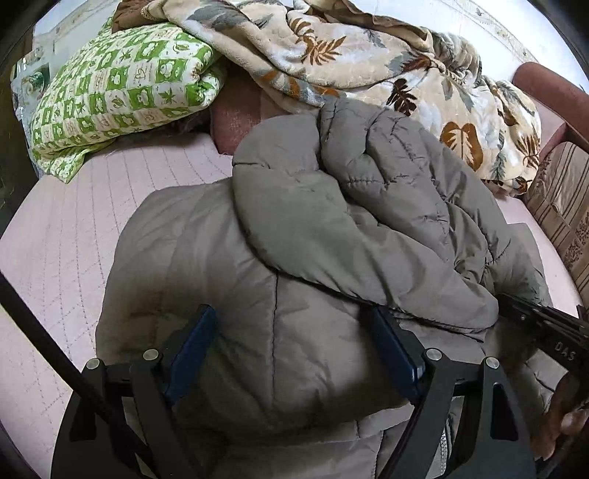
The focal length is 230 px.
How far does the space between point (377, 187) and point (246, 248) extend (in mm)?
88

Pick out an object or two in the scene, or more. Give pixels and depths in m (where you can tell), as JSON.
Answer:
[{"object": "pink quilted bed", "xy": [74, 240]}, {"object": "leaf-print blanket", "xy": [368, 55]}, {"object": "grey puffer jacket", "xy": [295, 258], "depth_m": 0.110}, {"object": "green checked pillow", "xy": [118, 85]}]

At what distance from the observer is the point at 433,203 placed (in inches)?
5.16

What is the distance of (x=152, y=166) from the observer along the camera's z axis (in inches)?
11.78

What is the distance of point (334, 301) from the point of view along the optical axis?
107 mm

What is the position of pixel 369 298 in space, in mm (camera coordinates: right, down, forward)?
(36, 24, 100)

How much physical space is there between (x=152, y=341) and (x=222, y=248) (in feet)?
0.222

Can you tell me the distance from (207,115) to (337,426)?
481mm

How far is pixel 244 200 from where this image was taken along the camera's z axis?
134 millimetres

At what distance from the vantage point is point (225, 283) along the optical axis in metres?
0.114

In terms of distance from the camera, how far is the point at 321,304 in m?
0.106

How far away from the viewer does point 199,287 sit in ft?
0.373

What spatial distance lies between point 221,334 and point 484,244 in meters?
0.183

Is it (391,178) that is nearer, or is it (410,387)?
(410,387)

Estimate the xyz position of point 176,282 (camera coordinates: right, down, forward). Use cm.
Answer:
(-6.6, 2.0, 11.6)

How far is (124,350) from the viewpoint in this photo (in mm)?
92

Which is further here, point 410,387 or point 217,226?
point 217,226

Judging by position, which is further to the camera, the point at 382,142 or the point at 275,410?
the point at 382,142
